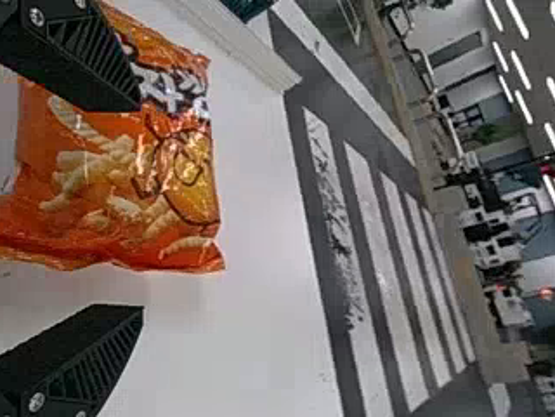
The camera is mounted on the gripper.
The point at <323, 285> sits 2.2 metres from the camera.
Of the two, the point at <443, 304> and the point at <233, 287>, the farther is the point at <443, 304>.
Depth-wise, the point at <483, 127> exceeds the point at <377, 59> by 6.5 metres.
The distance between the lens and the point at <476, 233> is 8.3 metres.
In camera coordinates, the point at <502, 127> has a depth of 12.9 metres.
